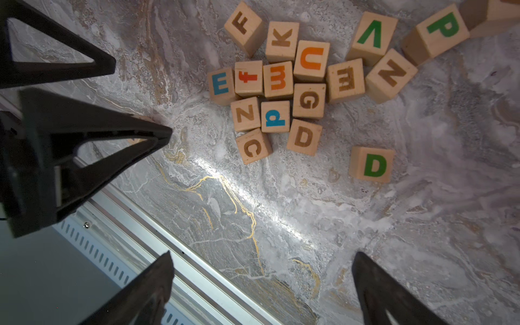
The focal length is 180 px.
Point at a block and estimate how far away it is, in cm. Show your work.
Pixel: (441, 32)
Endpoints: (424, 20), (442, 52)
Apparent size = sqrt((442 - 424)**2 + (52 - 20)**2) = 37 px
True size ~ 3.0 cm
Depth = focal length * true size / apparent size = 180 * 3.0 / 37 = 14.6 cm
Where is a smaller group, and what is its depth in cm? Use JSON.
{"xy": [313, 84], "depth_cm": 17.6}
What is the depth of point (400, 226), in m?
0.20
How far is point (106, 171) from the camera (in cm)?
12.3
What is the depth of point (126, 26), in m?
0.25
